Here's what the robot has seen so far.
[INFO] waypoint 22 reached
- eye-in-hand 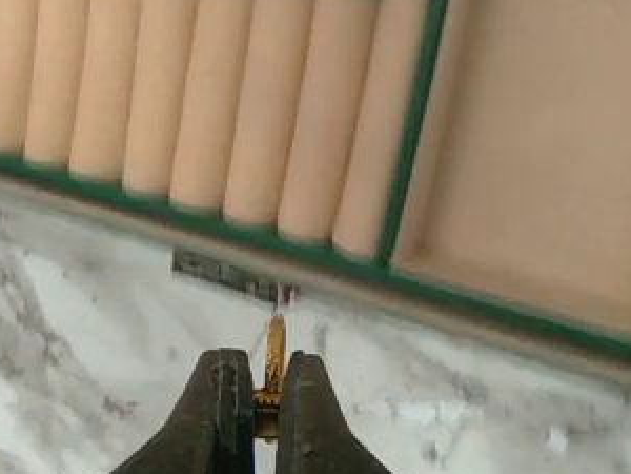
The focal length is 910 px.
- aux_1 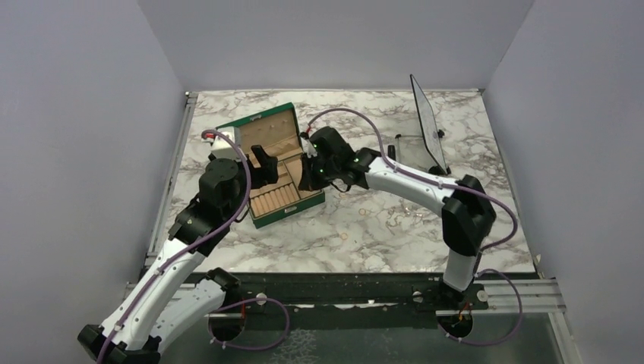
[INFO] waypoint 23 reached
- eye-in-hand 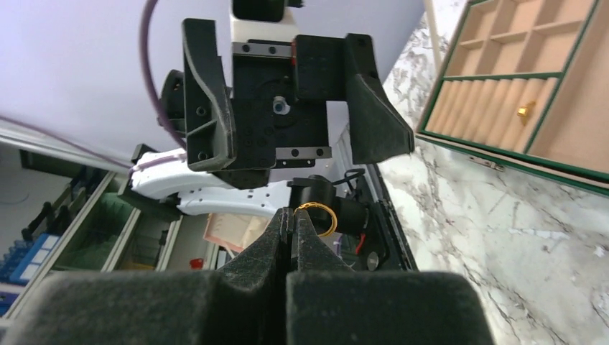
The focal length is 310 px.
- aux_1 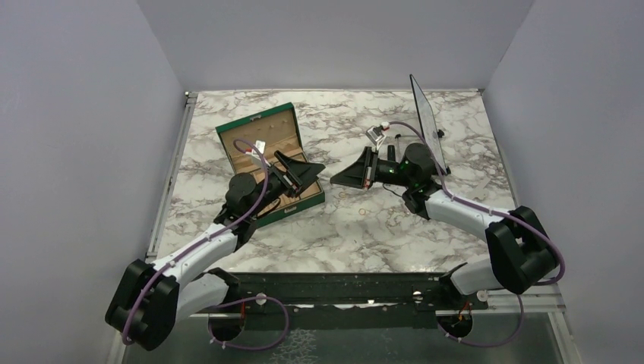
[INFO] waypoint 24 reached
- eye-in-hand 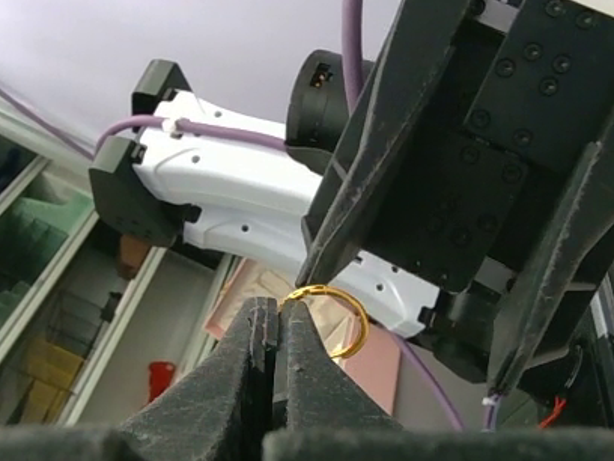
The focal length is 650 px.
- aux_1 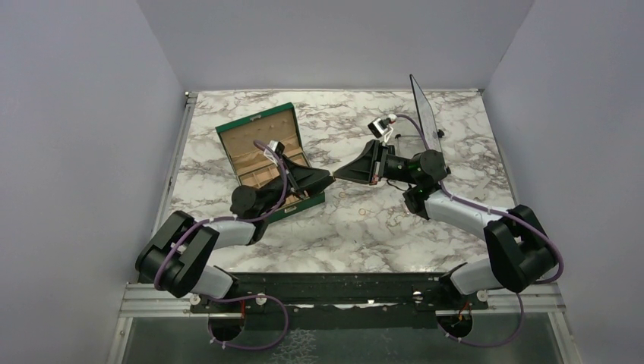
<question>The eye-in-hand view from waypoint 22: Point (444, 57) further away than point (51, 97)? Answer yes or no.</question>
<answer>No</answer>
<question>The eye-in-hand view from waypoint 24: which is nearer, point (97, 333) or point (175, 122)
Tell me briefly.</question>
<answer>Point (175, 122) is nearer.</answer>
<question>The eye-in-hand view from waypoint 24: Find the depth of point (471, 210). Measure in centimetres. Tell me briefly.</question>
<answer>Point (471, 210) sits about 21.4 centimetres away.</answer>
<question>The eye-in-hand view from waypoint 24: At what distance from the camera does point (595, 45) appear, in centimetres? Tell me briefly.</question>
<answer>About 19.6 centimetres from the camera.</answer>
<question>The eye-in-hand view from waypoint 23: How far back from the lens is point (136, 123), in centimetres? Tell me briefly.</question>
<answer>Depth: 73.1 centimetres.</answer>
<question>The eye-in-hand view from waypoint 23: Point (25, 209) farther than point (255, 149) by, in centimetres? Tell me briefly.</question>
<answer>Approximately 207.7 centimetres.</answer>
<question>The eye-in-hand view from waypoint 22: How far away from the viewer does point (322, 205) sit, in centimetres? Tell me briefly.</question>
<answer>Roughly 21.9 centimetres from the viewpoint.</answer>
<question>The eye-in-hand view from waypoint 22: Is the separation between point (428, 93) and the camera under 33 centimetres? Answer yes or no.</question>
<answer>Yes</answer>
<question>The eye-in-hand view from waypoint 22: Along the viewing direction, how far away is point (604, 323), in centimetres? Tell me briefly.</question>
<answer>I'd say 19.4 centimetres.</answer>
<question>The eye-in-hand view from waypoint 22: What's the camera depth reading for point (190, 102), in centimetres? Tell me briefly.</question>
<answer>Roughly 23.0 centimetres.</answer>
